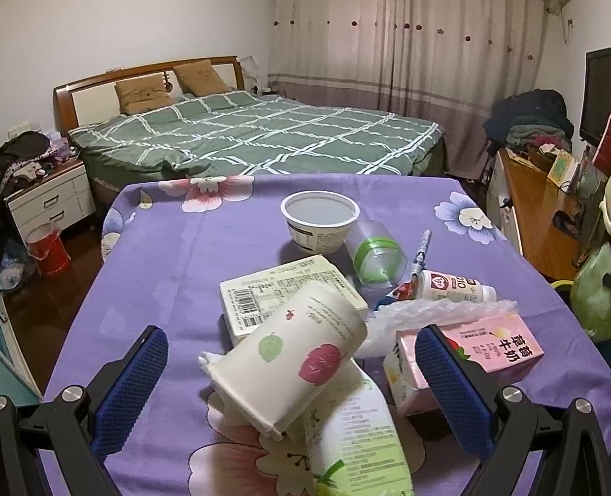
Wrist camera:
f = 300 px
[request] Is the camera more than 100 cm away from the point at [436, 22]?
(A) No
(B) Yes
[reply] (B)
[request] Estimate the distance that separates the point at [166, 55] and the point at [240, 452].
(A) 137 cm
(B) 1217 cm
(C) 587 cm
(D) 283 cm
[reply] (D)
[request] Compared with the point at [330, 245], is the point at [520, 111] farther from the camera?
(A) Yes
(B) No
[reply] (A)
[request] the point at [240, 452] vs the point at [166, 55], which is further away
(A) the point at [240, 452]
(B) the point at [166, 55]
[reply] (B)
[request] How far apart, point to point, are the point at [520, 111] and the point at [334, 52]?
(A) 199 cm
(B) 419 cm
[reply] (A)
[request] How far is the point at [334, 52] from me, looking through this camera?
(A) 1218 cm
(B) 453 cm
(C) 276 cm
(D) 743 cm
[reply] (C)
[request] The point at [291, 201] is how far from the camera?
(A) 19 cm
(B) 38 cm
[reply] (B)
